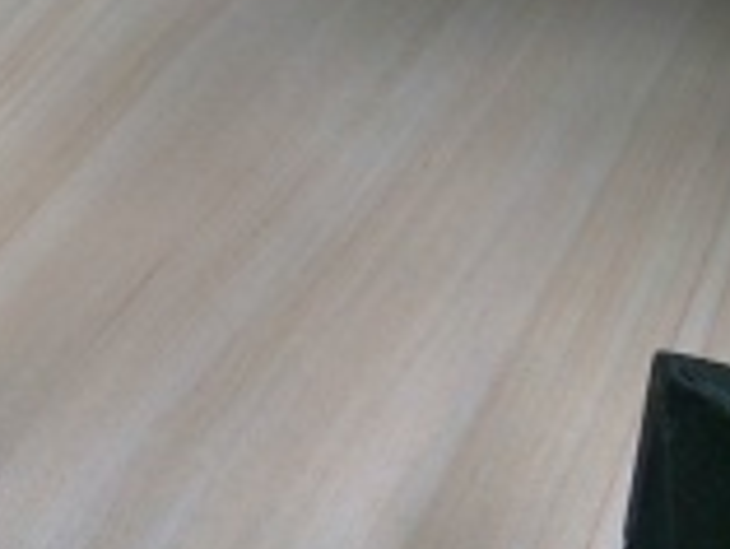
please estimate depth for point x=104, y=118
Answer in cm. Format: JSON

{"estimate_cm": 18.9}

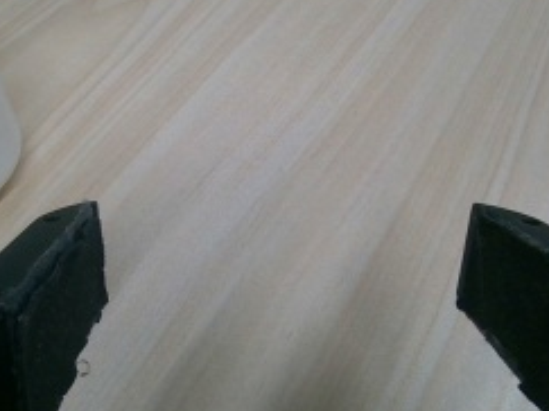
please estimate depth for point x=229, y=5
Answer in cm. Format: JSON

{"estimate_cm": 20.3}

